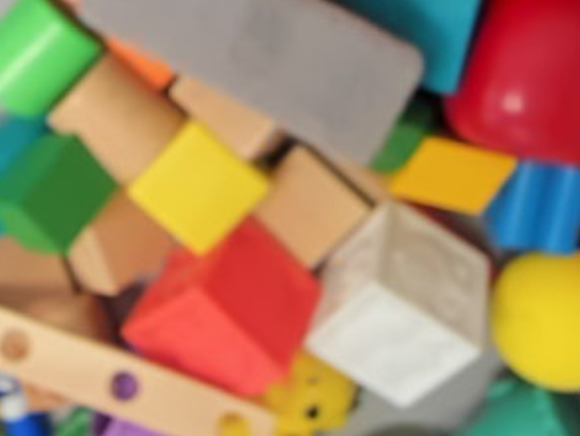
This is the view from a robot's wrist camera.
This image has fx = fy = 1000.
After rotating the image a quarter turn to the right, would the grey rectangular foam block seen at (254, 30) sit below or above the white embossed cube seen at (398, 304)?
a: above b: below

a: above

Sliding the yellow cube seen at (198, 185) toward the white embossed cube seen at (398, 304)? Push it left or right, as the camera sees it?
a: left b: right

b: right

Would a person facing the camera need to reach to their left to get the yellow cube seen at (198, 185)?
a: no b: yes

a: no

If you slide a sheet of paper down over the printed photo from its top edge, which of the red cube seen at (224, 312) or the yellow cube seen at (198, 185) gets hidden first?
a: the yellow cube b: the red cube

a: the yellow cube

